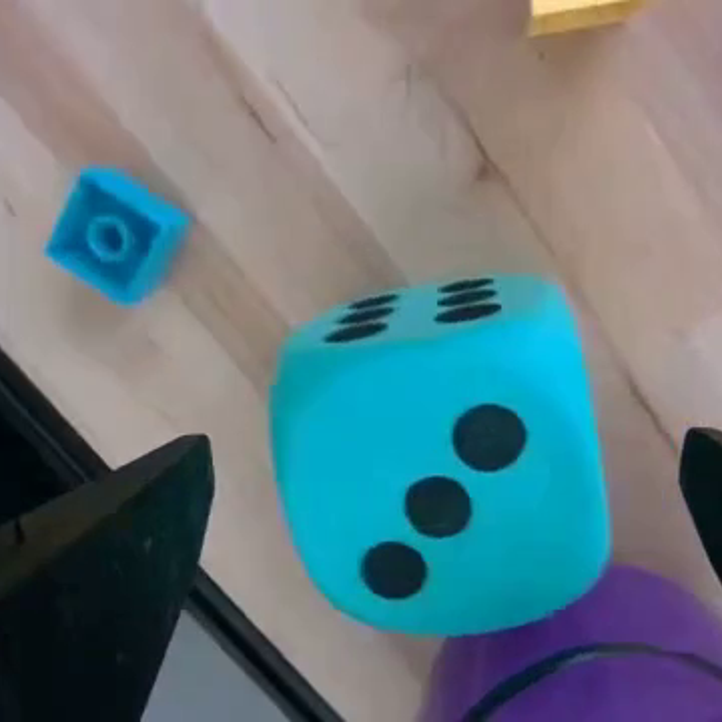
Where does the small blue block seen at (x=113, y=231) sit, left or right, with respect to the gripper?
I'm going with left.

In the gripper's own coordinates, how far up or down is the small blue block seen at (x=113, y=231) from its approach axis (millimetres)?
Go 20 millimetres up.

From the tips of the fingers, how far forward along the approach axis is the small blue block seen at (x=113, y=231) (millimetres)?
The small blue block seen at (x=113, y=231): 115 millimetres.

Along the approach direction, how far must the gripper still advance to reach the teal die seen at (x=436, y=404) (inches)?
1.6 inches in the pointing direction.

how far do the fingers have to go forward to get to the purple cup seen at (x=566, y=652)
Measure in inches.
Around 1.1 inches to go.

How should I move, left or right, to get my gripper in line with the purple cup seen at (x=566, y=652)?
Right, that's it.

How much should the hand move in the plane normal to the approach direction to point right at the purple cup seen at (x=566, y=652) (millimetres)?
Move the gripper 30 millimetres right and 67 millimetres down.

